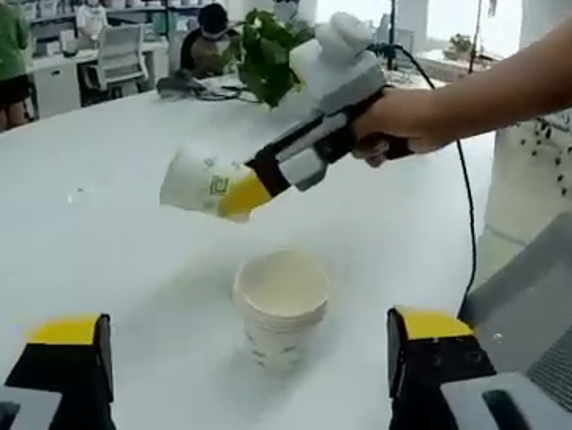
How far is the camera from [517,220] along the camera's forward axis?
6.477 ft

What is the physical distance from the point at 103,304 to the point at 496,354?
44.5 centimetres

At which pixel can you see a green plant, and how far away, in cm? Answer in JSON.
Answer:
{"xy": [270, 52], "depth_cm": 74.2}

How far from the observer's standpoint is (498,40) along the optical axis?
3.989 m

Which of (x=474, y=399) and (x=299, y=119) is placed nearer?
(x=474, y=399)

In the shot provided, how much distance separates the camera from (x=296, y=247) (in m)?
0.468

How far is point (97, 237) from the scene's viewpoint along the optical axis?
439 millimetres

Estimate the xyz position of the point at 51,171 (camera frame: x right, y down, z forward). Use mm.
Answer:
(-499, -75, 583)

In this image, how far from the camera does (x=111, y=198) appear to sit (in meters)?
0.529

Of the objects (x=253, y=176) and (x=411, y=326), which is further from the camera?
(x=253, y=176)

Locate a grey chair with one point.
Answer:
(547, 286)

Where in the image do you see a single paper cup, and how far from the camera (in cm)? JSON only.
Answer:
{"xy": [199, 182], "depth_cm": 29.4}

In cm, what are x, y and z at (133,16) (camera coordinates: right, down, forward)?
(-246.7, -319.5, 434.1)

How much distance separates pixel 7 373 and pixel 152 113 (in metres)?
0.885

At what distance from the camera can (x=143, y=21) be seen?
14.781ft

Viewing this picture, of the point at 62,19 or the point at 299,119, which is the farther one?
the point at 62,19

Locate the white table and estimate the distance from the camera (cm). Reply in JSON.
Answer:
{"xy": [18, 239], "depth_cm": 40.0}

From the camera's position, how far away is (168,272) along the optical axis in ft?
1.327

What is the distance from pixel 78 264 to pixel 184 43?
1.962 metres

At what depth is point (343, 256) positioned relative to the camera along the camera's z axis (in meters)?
0.457

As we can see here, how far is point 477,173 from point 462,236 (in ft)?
0.957
